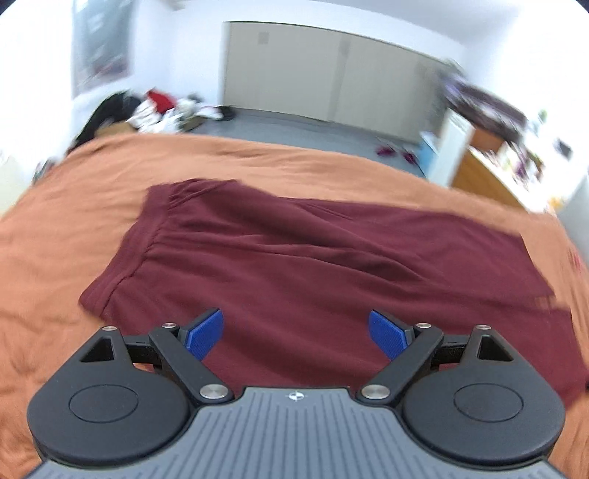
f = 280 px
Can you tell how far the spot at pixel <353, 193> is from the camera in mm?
From the lens, the spot at pixel <353, 193> is about 645 millimeters away.

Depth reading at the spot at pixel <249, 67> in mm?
In this image, the depth of the spot at pixel <249, 67> is roughly 2608 millimeters.

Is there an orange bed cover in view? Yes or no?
yes

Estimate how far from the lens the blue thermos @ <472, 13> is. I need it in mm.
I can't spot any blue thermos.

